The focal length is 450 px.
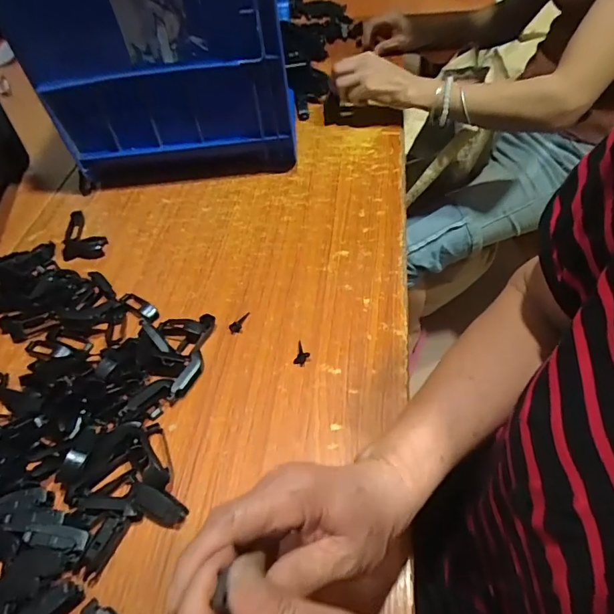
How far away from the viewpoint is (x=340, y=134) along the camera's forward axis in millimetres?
672

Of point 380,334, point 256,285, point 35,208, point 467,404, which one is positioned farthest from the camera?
point 35,208

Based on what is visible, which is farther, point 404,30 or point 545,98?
point 404,30

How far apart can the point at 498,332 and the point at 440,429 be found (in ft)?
0.319

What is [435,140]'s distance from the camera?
2.630 feet

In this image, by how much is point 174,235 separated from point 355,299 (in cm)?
25.5

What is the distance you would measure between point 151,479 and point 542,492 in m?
0.279

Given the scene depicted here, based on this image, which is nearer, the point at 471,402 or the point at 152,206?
the point at 471,402

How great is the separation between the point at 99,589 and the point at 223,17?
0.538 metres

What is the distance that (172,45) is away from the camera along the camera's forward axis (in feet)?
1.689

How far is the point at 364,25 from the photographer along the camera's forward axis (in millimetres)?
867

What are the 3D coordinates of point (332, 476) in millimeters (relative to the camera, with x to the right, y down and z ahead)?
(15, 97, 256)

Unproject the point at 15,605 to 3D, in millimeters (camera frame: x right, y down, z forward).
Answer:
(-205, 210, 315)

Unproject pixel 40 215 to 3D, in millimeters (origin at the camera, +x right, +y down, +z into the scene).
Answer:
(-371, -127, 624)

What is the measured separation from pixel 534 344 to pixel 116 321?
411 mm

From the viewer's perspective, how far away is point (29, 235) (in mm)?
595

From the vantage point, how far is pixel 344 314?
0.471 m

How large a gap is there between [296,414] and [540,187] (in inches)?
23.00

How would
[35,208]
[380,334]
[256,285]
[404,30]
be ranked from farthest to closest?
[404,30] → [35,208] → [256,285] → [380,334]

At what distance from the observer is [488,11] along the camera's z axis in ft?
2.829

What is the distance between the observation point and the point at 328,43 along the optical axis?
86.4cm

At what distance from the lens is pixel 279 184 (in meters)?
0.614

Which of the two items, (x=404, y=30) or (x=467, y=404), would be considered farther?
(x=404, y=30)
